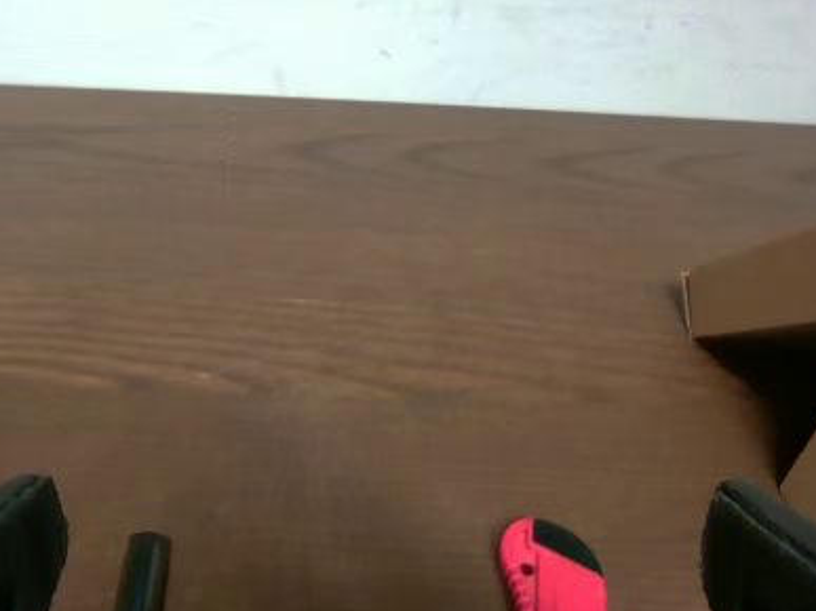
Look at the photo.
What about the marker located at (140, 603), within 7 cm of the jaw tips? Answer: No.
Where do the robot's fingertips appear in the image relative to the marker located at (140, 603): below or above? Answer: Above.
